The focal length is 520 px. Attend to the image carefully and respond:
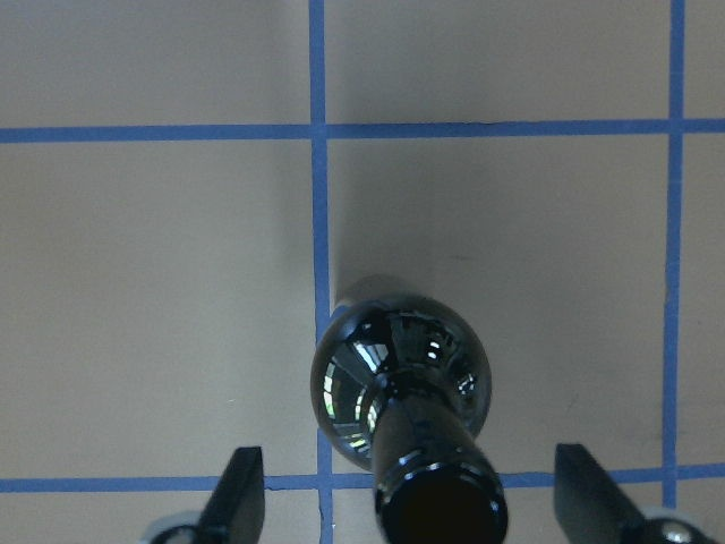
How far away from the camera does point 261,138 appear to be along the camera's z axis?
13.68 inches

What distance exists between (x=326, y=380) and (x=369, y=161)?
19.0 centimetres

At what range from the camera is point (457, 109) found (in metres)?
0.349

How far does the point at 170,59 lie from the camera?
0.342 m

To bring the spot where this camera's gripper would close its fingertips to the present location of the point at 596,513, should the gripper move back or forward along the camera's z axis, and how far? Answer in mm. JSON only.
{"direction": "back", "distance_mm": 39}

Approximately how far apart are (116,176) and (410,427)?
29.7cm

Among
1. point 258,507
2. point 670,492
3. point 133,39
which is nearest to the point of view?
point 258,507

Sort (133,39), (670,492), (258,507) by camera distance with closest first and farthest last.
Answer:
(258,507) → (133,39) → (670,492)

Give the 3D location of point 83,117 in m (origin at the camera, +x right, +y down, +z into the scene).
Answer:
(-0.187, -0.101, 0.344)

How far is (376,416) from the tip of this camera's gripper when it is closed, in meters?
0.017

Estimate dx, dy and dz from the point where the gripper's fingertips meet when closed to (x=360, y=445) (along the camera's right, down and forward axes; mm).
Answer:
(-14, 6, 33)

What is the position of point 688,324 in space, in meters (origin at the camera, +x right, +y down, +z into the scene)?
(0.222, 0.037, 0.362)

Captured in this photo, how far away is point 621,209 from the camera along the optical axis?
13.99 inches

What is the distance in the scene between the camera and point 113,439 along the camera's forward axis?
36.0 cm

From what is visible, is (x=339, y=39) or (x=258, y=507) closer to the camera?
(x=258, y=507)

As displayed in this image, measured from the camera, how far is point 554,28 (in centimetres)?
34.6

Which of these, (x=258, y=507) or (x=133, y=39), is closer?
(x=258, y=507)

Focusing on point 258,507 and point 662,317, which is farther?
point 662,317

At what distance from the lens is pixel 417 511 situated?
0.110m

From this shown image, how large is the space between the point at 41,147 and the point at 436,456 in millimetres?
348

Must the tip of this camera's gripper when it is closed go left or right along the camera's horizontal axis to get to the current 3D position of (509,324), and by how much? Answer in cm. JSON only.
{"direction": "right", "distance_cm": 8.5}

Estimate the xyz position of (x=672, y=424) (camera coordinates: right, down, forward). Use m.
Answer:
(0.214, 0.108, 0.367)

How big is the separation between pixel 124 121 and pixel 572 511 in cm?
33.9

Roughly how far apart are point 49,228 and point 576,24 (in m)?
0.375

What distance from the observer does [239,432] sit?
361mm

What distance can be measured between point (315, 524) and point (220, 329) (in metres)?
0.152

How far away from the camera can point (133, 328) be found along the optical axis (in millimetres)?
355
